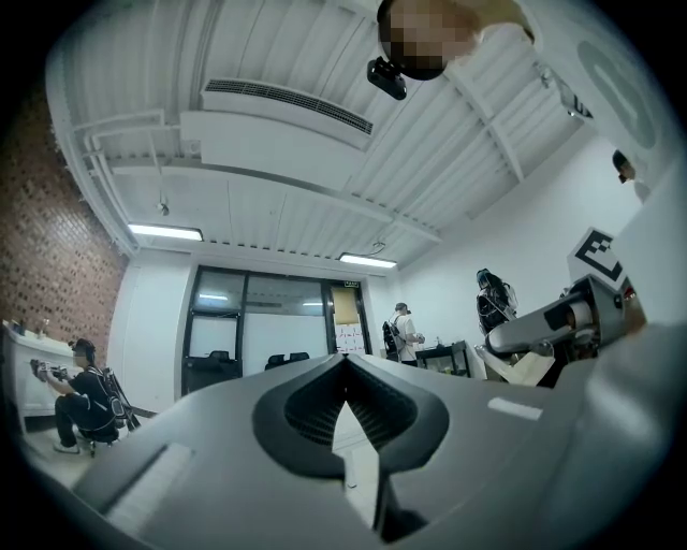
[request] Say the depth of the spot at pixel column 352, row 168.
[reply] 1.4 metres
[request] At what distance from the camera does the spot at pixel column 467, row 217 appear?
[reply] 2.6 metres
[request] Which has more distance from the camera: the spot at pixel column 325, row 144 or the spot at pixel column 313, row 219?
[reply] The spot at pixel column 313, row 219
